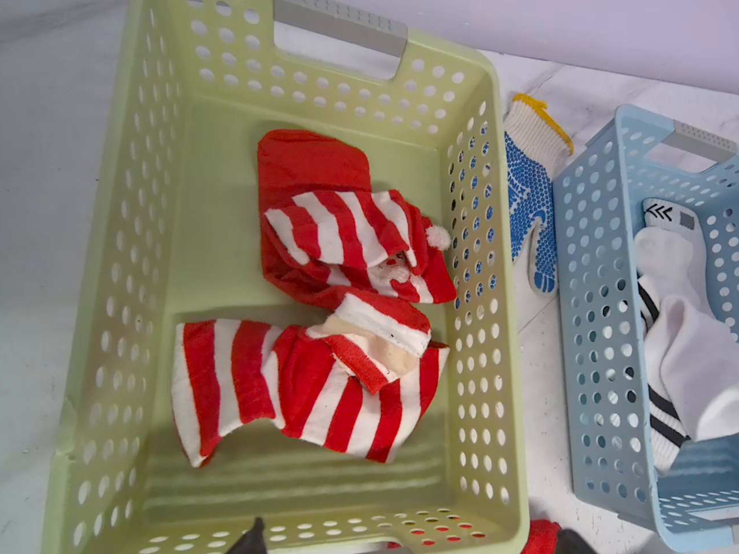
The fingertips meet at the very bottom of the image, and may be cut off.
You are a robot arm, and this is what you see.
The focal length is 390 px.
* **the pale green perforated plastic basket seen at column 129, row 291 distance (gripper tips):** 18.8 centimetres
